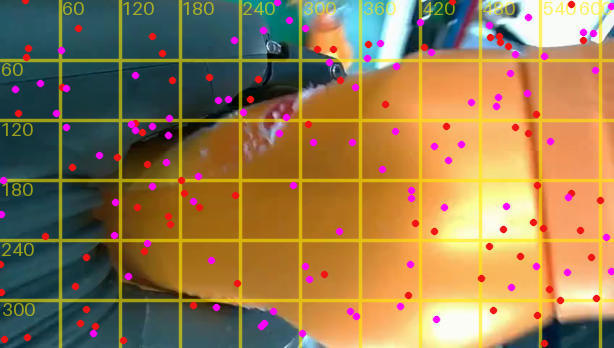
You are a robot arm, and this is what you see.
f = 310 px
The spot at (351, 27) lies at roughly 54.2 centimeters from the camera.
